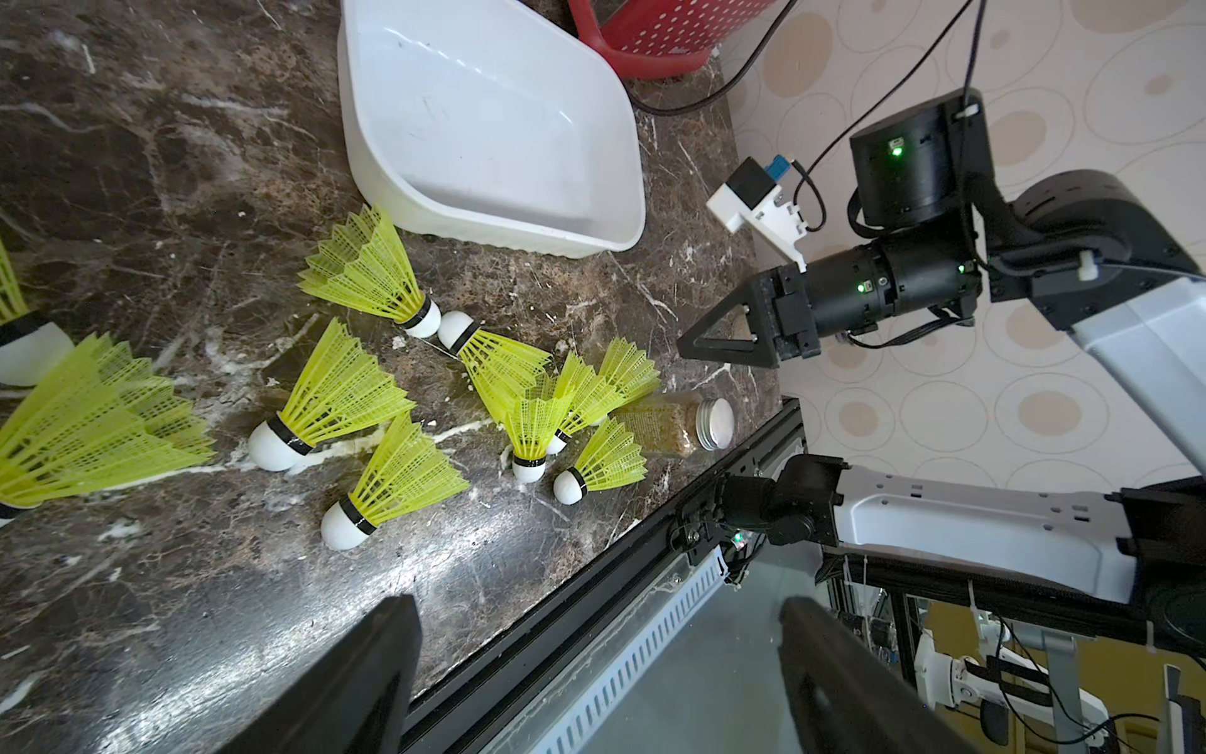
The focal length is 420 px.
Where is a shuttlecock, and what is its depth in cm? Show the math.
Location: (345, 396)
Endpoints: (259, 465), (376, 360)
Size in the image = sqrt((376 - 259)^2 + (465 - 360)^2) = 157 px
True size: about 7.9 cm
Depth = focal length * true size / size in the image = 420 * 7.9 / 157 = 21.1 cm
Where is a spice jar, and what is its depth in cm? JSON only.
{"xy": [676, 425], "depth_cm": 36.9}
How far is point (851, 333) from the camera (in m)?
0.328
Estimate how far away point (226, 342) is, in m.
0.228
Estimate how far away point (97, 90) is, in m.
0.204
